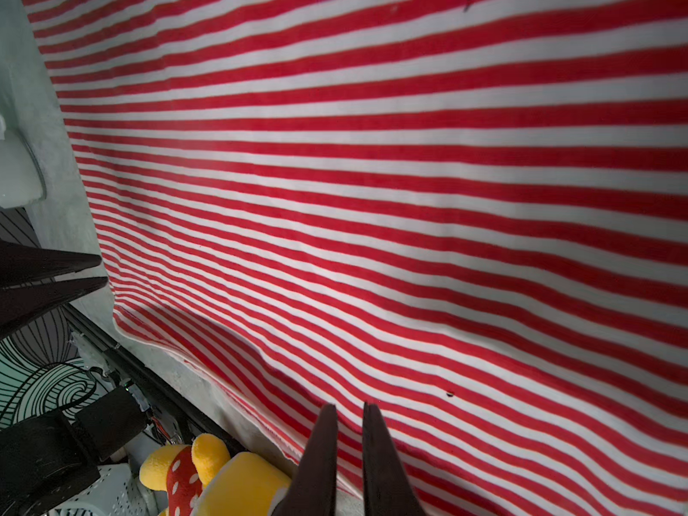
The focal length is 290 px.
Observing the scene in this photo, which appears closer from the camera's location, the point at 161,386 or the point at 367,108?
the point at 367,108

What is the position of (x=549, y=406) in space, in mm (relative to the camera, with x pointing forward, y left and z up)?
(100, -71, -48)

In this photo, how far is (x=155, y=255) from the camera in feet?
0.77

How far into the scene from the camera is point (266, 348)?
0.19m

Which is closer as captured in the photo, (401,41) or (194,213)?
(401,41)

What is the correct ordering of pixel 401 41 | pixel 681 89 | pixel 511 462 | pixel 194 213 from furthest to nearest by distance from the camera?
pixel 194 213
pixel 511 462
pixel 401 41
pixel 681 89

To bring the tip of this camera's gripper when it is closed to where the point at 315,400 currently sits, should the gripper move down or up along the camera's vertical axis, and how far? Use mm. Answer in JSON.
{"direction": "down", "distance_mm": 31}

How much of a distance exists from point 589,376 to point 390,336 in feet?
0.22

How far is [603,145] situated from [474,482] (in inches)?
5.28

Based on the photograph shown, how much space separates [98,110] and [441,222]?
247 mm

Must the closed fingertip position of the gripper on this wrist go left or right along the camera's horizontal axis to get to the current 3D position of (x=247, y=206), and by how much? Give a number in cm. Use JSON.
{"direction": "left", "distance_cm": 5.0}

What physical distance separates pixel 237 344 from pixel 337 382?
8.5 cm

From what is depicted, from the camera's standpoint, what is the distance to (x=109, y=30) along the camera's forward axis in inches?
6.51

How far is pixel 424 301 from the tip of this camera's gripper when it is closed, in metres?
0.05

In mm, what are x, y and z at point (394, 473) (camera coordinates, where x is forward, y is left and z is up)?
(66, -11, -45)

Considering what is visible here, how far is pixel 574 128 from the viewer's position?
0.236ft

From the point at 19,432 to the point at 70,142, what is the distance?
0.28 meters

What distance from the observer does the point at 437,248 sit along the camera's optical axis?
0.10 meters

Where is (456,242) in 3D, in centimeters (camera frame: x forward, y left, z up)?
(9.9, -3.8, 0.5)

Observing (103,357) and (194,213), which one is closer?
(194,213)

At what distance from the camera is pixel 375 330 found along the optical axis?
0.13 metres

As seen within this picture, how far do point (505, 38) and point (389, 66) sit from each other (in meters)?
0.03

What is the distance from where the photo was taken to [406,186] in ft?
0.33

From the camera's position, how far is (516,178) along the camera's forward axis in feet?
0.27

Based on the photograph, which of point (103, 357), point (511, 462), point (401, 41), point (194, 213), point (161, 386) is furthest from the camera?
point (103, 357)

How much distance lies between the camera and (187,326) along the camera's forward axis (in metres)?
0.24

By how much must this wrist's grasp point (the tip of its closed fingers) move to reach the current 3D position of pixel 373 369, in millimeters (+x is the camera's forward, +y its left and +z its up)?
(47, -14, -1)
